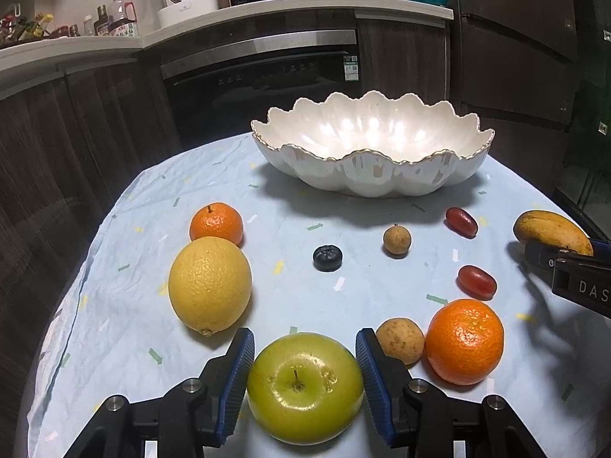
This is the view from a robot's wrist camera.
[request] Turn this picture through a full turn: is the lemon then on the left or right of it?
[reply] Left.
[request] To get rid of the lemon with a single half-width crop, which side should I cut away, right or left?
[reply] Left.
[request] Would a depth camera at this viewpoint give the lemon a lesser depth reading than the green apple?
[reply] No.
